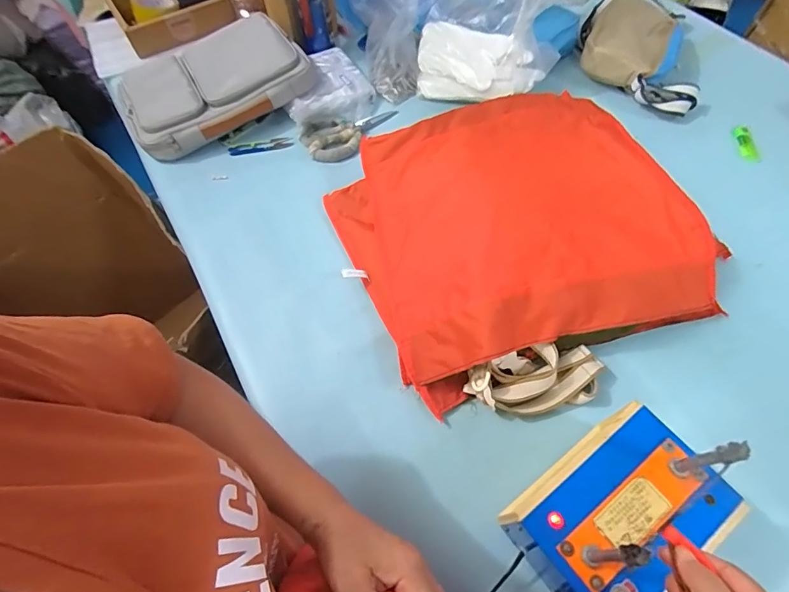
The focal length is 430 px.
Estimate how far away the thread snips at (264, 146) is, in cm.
80.4
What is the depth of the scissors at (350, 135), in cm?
80.8
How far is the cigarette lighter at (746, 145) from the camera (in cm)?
76.4
